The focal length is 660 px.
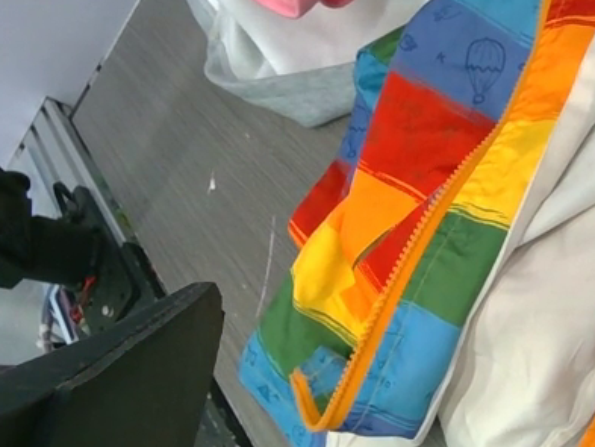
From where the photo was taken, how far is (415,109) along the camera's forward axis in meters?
0.357

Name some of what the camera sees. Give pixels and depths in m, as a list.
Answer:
- jacket (510, 150): 0.300 m

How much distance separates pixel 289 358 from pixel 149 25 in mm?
489

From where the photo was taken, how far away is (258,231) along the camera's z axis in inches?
21.29

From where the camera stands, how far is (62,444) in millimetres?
92

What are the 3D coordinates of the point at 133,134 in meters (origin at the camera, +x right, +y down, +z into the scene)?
(-0.169, -0.096, 0.740)

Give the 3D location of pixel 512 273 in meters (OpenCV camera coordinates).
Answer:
(0.097, 0.023, 0.284)

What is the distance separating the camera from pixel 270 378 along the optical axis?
45.9 cm

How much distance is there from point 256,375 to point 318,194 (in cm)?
13.3

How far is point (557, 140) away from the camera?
0.284m

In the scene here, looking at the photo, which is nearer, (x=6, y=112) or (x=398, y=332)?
(x=398, y=332)

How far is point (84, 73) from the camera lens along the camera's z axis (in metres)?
0.933

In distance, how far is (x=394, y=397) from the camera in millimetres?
297

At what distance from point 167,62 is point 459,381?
1.741ft

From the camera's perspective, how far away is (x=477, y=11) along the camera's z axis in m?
0.352

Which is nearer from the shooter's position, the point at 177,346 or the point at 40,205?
the point at 177,346

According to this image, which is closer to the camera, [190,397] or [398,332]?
[190,397]

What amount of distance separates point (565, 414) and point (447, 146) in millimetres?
150
